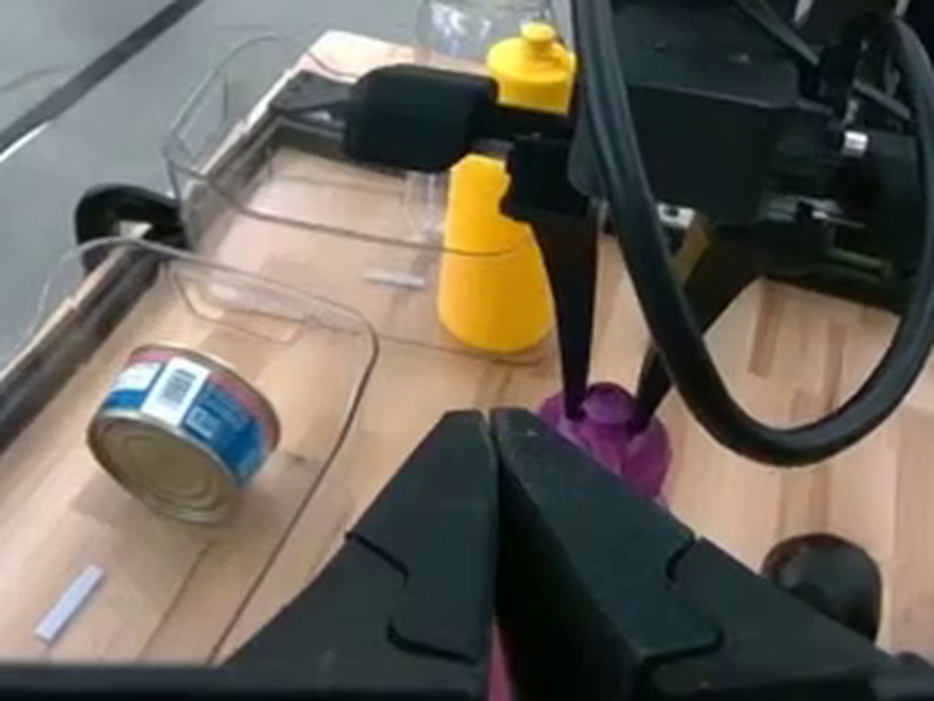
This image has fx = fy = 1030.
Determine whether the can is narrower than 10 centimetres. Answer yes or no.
yes
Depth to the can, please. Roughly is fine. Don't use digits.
forty-six centimetres
